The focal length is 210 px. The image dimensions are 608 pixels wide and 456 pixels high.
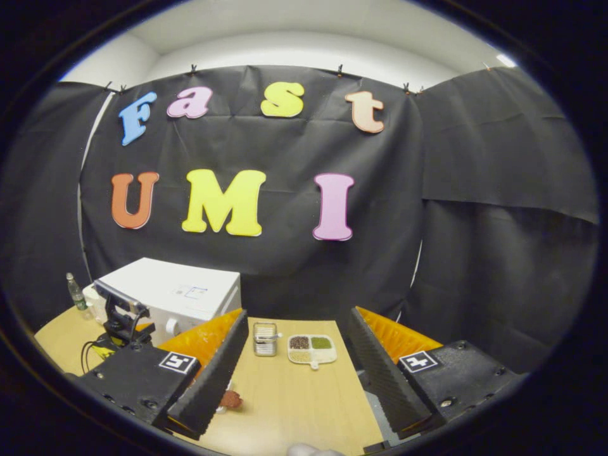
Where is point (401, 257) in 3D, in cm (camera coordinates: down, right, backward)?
(14.9, 44.7, -84.5)

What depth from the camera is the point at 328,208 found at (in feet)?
2.700

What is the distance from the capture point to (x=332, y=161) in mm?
817

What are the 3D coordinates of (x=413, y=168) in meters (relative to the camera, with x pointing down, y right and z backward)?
(-0.317, 0.512, -0.807)

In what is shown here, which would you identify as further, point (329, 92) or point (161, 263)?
point (329, 92)

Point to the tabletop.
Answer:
[289, 405]

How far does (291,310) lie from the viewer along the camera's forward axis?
2.830 ft

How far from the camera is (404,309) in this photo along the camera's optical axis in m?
0.874

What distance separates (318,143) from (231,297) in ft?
2.474

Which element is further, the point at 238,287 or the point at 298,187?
the point at 298,187

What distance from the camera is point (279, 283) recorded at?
0.846 meters

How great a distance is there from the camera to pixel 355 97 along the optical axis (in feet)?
2.530

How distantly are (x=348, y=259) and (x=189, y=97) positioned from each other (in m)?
1.191

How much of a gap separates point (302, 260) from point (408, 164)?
2.293 feet

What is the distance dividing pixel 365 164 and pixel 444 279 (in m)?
0.641

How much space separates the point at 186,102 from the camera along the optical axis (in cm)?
68.3

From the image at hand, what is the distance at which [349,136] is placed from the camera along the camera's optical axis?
0.806 meters
